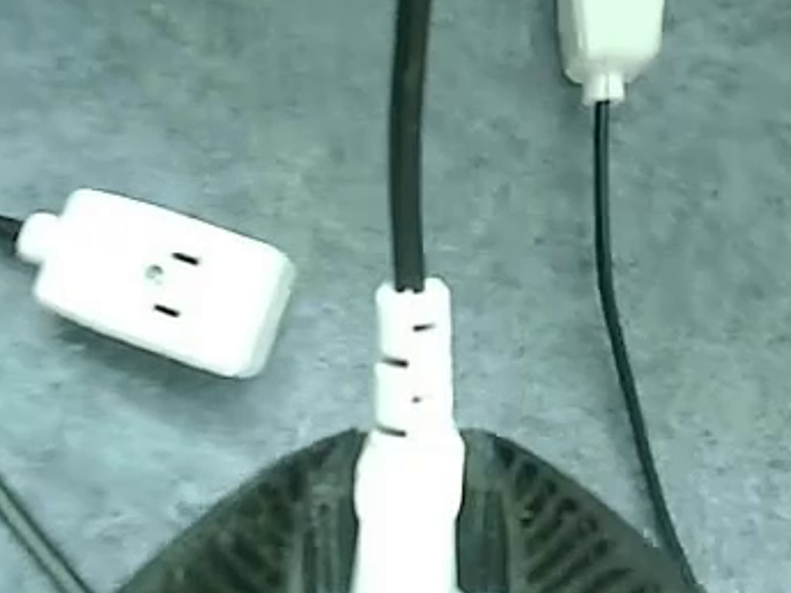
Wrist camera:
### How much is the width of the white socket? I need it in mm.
30

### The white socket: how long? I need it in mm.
60

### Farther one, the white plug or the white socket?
white socket

